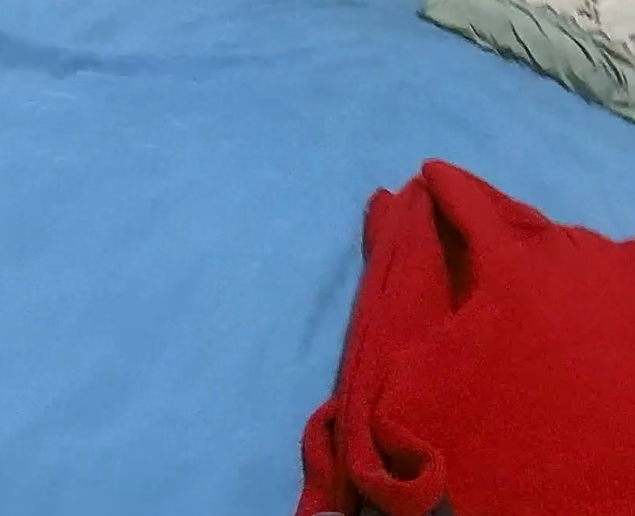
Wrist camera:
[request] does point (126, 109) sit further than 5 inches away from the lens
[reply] yes
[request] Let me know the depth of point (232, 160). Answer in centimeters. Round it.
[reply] approximately 30 centimeters
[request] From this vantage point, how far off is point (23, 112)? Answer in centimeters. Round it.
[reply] approximately 28 centimeters
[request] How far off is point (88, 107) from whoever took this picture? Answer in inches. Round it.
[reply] approximately 12 inches
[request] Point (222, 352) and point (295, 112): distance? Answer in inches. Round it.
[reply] approximately 10 inches
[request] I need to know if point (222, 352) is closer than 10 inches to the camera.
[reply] yes
